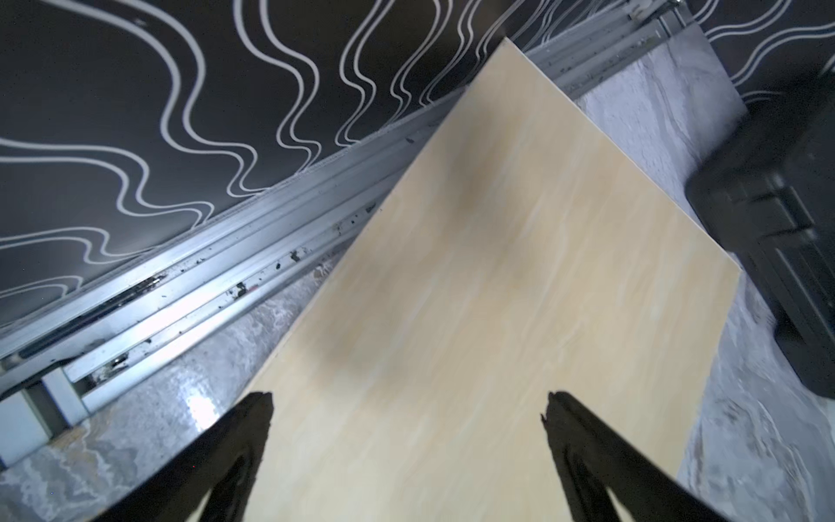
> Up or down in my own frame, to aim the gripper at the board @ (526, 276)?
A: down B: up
A
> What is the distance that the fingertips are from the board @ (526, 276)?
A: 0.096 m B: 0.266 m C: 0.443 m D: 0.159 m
D
